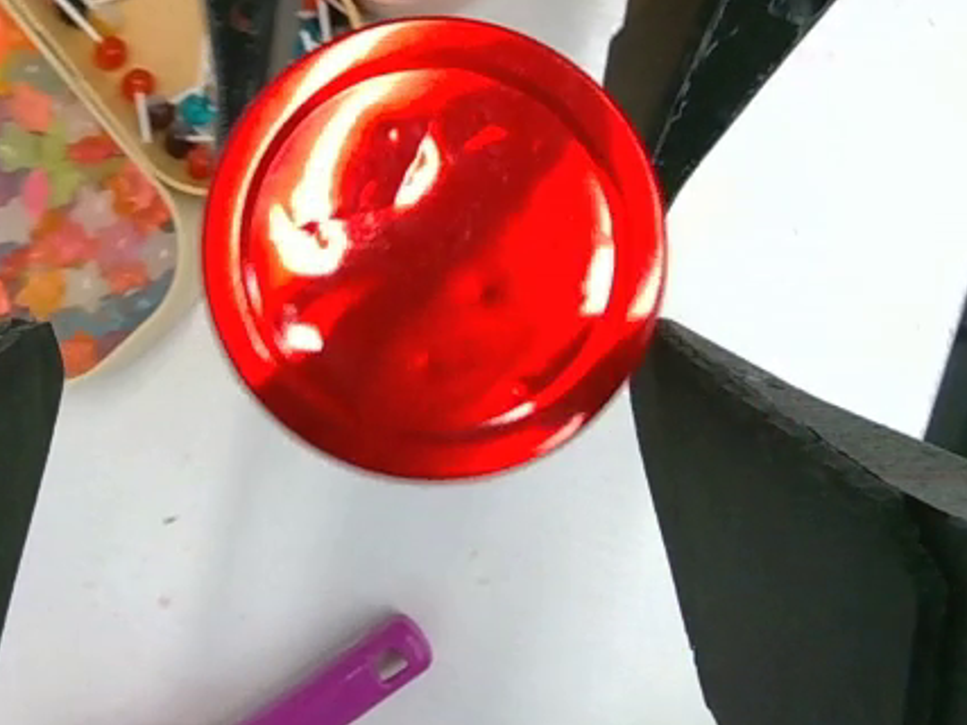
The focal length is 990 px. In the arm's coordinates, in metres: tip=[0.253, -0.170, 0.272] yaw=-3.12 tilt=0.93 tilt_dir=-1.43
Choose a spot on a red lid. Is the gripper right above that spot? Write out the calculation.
Red lid: pixel (433, 211)
Going straight down, the gripper lands at: (339, 344)
Gap right in the image: about 0.016 m
Gap up in the image: about 0.019 m
Image right, in the arm's axes = (cos(yaw), sin(yaw)) = (cos(-3.12), sin(-3.12)) = (-1.000, -0.022)
Image up, in the arm's axes = (-sin(yaw), cos(yaw)) = (0.022, -1.000)
Move = gap right * image right + gap up * image up = 0.016 * (-1.000, -0.022) + 0.019 * (0.022, -1.000) = (-0.016, -0.019) m
Target = tip + move = (0.253, -0.170) + (-0.016, -0.019) = (0.237, -0.189) m
Distance to move = sqrt((-0.016)^2 + (-0.019)^2) = 0.025 m
Lined up (within 0.02 m)? 0.025 >= 0.02, so no
